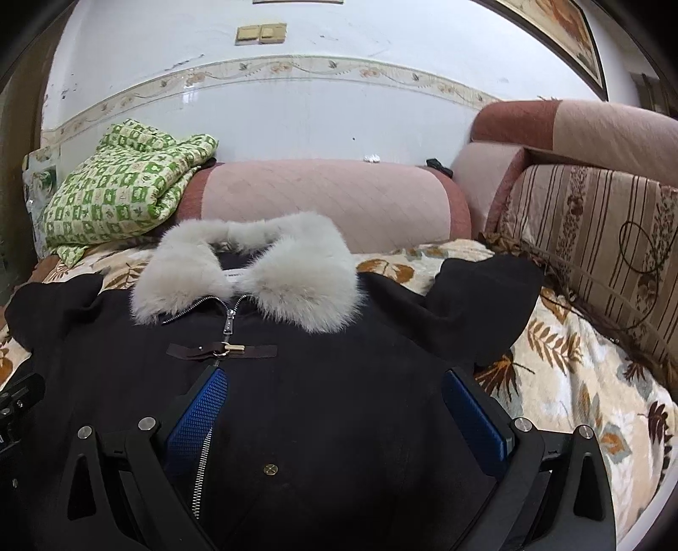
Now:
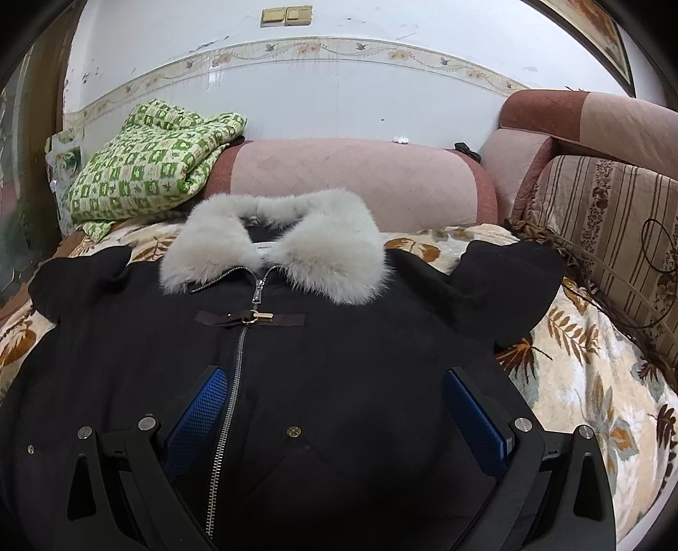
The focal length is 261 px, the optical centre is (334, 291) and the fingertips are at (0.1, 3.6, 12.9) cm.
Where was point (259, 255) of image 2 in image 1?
[230, 284]
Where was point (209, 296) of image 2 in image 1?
[180, 327]
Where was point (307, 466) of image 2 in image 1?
[286, 504]
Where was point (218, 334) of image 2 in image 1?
[190, 368]
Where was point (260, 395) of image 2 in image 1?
[233, 432]
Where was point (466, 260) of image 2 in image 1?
[441, 279]
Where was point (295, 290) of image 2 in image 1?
[267, 320]
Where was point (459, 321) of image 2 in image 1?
[436, 344]
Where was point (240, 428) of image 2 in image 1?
[216, 466]
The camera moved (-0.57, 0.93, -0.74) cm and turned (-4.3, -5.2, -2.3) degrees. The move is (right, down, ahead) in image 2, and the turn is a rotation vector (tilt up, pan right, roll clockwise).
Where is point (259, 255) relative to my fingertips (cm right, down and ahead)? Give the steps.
Same point in image 1: (230, 284)
Lens distortion: small
Corrected for the turn = (230, 284) rotated by (4.3, 5.2, 2.3) degrees = (257, 261)
Disparity in y = 261 − 255 = 6 px, too small to triangulate
Depth by eye ≈ 35.6 cm
Right of the camera ≈ -10.6 cm
Down from the camera ≈ -5.1 cm
Offset = (right, down, depth) − fingertips = (-10.6, -5.1, 35.6) − (0.1, 3.6, 12.9) = (-10.7, -8.7, 22.7) cm
If I closed now, would that point be between the fingertips? no
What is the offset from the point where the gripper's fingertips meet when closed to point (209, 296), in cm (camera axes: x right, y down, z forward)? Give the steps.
Same point in image 1: (180, 327)
Lens distortion: too large to triangulate
Depth by eye ≈ 30.3 cm
Right of the camera ≈ -15.8 cm
Down from the camera ≈ 0.6 cm
Offset = (right, down, depth) − fingertips = (-15.8, 0.6, 30.3) − (0.1, 3.6, 12.9) = (-15.9, -3.0, 17.4) cm
If I closed now, would that point be between the fingertips? no
